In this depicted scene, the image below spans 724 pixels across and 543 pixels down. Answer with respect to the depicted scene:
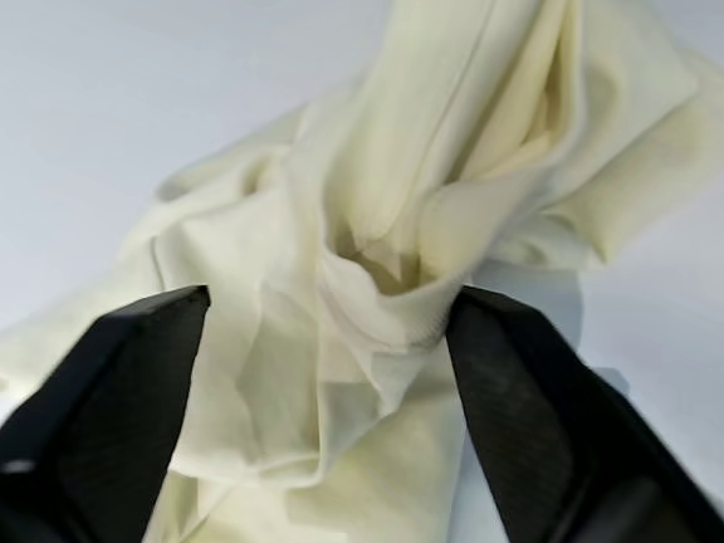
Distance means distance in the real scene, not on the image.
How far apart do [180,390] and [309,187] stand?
60mm

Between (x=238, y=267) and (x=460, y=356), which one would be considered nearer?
(x=460, y=356)

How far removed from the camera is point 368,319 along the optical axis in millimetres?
89

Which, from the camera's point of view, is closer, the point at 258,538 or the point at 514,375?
the point at 514,375

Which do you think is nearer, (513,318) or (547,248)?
(513,318)

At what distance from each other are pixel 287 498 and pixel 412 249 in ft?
0.27

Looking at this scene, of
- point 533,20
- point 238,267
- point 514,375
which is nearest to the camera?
point 514,375

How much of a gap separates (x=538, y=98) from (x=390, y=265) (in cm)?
5.4

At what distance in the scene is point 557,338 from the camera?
67mm

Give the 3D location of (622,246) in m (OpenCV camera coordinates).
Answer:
(0.084, -0.008, 0.127)

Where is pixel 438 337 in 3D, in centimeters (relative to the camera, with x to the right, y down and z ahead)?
(1.7, 1.5, 8.7)

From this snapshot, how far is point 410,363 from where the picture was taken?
0.300 ft

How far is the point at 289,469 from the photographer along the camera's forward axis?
0.332ft

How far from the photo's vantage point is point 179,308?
0.09 meters

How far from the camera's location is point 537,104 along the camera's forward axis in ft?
0.32

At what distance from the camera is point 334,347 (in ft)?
0.32

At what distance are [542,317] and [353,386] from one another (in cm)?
4.8

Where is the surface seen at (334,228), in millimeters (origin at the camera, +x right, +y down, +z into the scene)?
(-7, -11, 101)

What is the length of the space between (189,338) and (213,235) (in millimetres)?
54

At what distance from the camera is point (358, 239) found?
98 millimetres

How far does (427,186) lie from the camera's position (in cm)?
9.2

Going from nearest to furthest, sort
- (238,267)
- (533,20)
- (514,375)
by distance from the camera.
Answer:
(514,375) → (533,20) → (238,267)

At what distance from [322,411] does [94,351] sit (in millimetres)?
52
